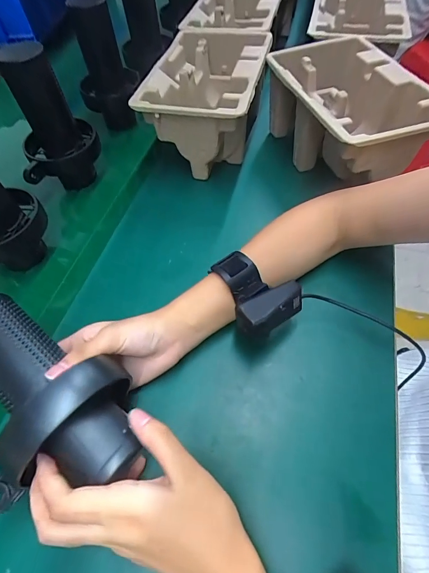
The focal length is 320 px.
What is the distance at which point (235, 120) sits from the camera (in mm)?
372

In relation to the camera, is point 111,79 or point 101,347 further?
point 111,79

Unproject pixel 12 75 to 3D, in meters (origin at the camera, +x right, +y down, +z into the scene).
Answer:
(-0.223, -0.232, 0.356)

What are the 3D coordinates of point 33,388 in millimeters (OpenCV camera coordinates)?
(-126, 71, 225)

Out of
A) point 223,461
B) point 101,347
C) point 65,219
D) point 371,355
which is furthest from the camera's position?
point 65,219

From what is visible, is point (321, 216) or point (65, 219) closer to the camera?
point (321, 216)

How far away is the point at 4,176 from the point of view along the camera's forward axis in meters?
0.479

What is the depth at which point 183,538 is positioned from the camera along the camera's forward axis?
0.626 ft

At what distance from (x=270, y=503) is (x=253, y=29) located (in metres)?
0.602

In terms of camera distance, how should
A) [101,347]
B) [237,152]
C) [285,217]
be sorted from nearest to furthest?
[101,347]
[285,217]
[237,152]

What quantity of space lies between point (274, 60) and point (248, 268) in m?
0.308

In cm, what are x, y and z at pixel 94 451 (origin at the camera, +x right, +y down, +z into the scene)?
(-8.0, 10.9, 21.4)

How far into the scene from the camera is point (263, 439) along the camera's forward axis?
0.946 ft

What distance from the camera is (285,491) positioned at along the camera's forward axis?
27.0 centimetres

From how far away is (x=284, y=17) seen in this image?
2.056 feet

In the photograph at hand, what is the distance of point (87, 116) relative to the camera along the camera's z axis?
1.756ft

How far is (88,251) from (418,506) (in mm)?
530

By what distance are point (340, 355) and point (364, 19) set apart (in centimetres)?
63.9

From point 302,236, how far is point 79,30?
16.38 inches

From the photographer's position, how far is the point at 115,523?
19.1 cm

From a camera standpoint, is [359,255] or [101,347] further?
[359,255]

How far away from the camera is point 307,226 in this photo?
344mm

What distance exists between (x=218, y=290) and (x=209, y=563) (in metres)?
0.199
